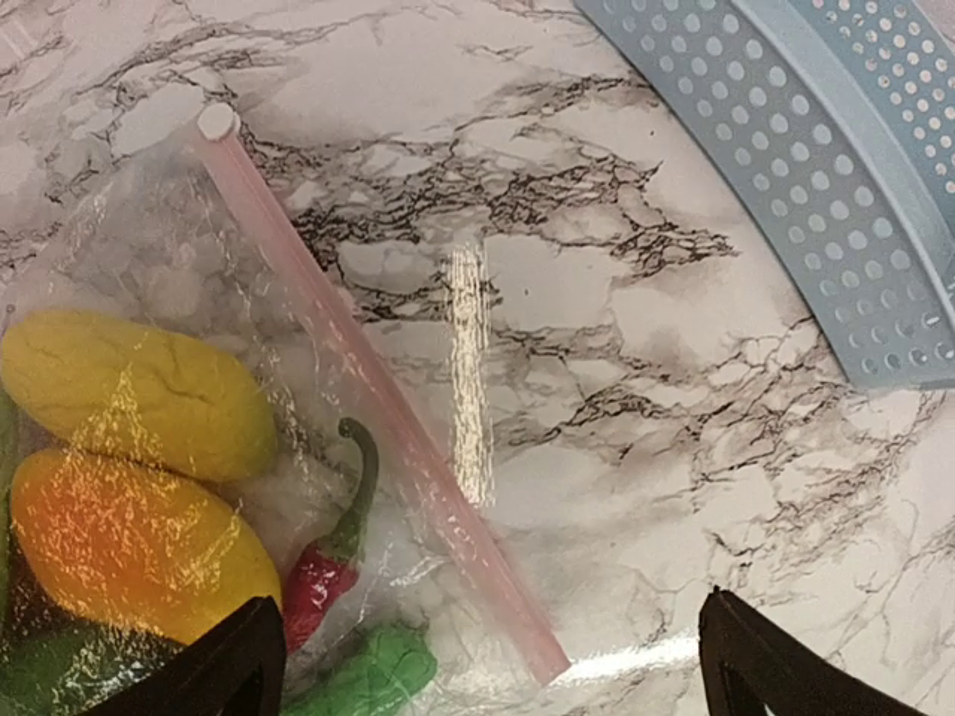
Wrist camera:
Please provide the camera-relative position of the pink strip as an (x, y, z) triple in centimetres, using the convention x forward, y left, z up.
(18.8, 2.2, -4.3)
